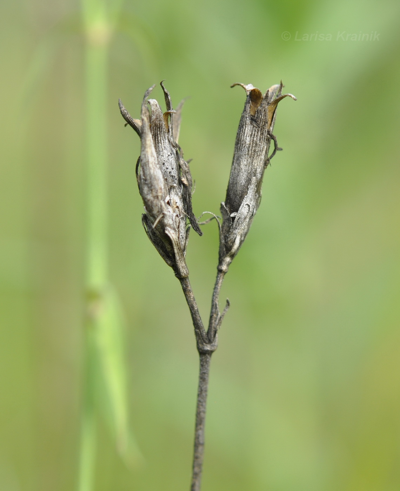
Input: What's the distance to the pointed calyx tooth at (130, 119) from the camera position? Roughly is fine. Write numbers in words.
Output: seven centimetres
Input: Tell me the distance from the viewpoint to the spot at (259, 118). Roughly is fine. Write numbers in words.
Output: seven centimetres
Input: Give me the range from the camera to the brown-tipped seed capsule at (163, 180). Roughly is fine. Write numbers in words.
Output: seven centimetres
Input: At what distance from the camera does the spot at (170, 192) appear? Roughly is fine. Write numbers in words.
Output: seven centimetres
